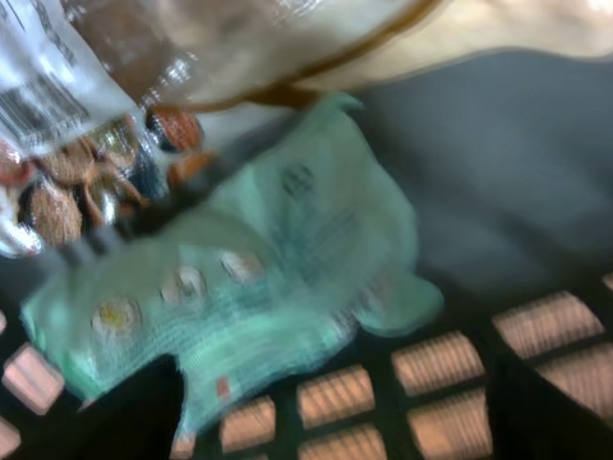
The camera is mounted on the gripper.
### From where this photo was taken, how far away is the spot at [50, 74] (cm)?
10.0 cm

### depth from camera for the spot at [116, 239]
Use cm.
13.7 cm

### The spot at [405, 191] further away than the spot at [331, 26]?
Yes

